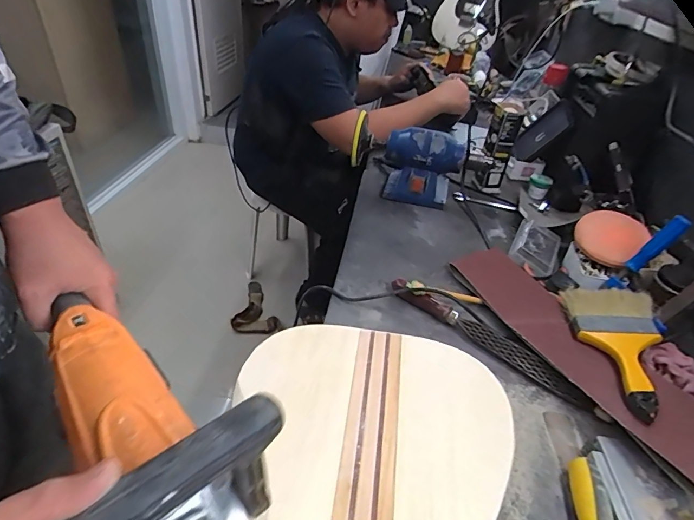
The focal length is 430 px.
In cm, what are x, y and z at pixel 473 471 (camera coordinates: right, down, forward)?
(12.9, 21.5, 43.6)

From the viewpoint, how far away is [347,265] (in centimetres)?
76.2

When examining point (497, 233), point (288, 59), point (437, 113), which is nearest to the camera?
point (497, 233)

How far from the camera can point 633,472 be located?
18.61 inches

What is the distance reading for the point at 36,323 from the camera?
1.367ft

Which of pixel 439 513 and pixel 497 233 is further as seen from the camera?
pixel 497 233

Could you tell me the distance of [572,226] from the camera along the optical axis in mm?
863

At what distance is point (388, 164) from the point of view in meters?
1.065

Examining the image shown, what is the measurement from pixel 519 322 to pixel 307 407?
364 mm

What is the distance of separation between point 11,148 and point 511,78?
1.758 meters

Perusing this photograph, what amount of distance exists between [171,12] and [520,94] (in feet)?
6.354

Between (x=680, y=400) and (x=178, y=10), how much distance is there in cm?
279.0

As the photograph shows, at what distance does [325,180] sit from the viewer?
4.191 feet

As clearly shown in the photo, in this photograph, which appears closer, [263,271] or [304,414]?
[304,414]

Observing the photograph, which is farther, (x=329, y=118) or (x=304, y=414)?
(x=329, y=118)

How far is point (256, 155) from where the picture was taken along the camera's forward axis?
4.384ft

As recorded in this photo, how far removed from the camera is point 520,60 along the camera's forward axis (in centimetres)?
193.1

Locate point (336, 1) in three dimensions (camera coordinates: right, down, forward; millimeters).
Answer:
(-29, -700, 1154)

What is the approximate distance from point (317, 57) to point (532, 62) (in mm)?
1165

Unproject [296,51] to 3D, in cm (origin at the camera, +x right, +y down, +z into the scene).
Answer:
(-13.4, -54.9, 112.2)

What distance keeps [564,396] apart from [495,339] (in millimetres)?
113

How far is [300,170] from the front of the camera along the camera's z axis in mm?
1284

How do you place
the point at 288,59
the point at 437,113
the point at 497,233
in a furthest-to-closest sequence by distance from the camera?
the point at 437,113 > the point at 288,59 > the point at 497,233
